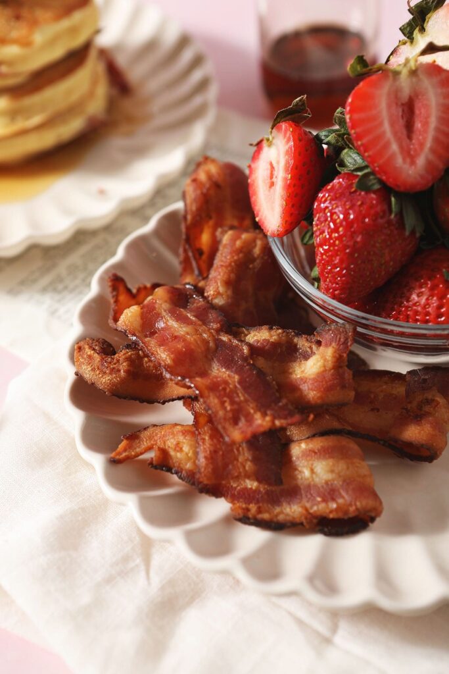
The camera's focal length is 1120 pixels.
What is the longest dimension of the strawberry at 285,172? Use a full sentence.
Measured end to end, the strawberry at 285,172 is approximately 4.6 cm.
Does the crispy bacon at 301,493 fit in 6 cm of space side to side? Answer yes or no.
yes
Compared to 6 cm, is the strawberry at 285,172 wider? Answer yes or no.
no
